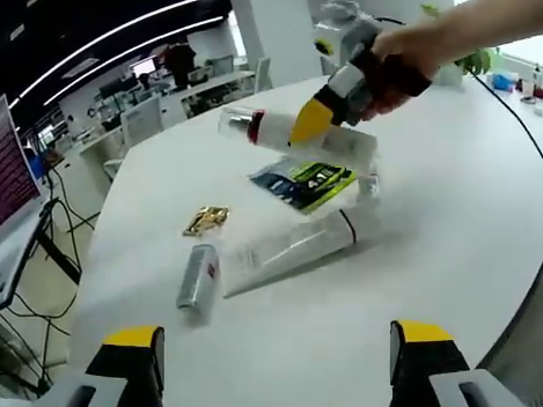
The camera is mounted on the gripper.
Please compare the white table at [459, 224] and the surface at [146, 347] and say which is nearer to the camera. the surface at [146, 347]
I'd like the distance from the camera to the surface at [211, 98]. 314 centimeters
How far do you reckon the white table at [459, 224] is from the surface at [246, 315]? 27 centimeters
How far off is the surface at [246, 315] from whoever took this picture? 23 centimeters
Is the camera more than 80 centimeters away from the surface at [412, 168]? no
